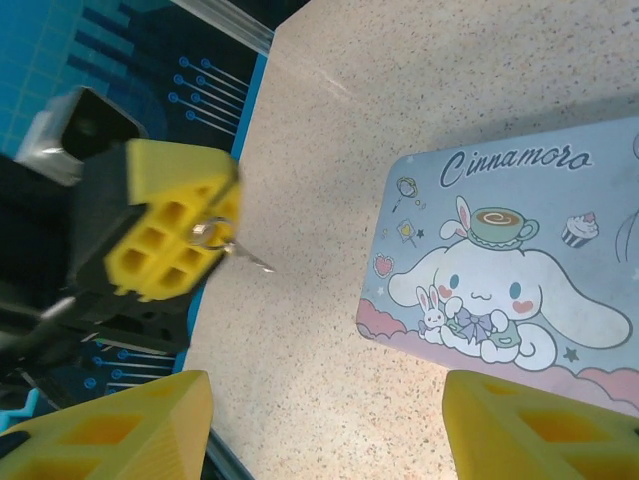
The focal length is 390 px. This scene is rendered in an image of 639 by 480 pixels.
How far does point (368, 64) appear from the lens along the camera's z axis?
1.557 ft

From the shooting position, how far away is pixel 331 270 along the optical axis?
427 millimetres

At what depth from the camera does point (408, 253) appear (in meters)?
0.248

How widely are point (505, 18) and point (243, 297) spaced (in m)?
0.456

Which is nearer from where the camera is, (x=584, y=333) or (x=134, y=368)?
(x=584, y=333)

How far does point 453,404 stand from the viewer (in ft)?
0.287

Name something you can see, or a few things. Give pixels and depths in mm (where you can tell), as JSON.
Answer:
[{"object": "tin", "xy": [509, 270], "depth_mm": 194}, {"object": "key", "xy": [243, 252]}]

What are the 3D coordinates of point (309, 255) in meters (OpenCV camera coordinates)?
(-0.014, 0.014, 0.470)

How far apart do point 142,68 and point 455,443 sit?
797 mm

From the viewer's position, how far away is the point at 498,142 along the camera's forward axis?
8.51 inches

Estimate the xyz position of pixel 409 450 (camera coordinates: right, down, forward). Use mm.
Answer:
(67, 156, 294)

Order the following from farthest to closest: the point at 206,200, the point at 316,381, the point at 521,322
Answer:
the point at 316,381 → the point at 521,322 → the point at 206,200

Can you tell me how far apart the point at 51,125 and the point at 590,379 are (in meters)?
0.268

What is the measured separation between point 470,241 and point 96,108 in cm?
21.3

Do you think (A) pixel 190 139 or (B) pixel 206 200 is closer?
(B) pixel 206 200

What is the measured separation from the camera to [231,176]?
152mm

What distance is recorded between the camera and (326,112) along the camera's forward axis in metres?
0.523

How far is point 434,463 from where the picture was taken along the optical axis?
0.276 m
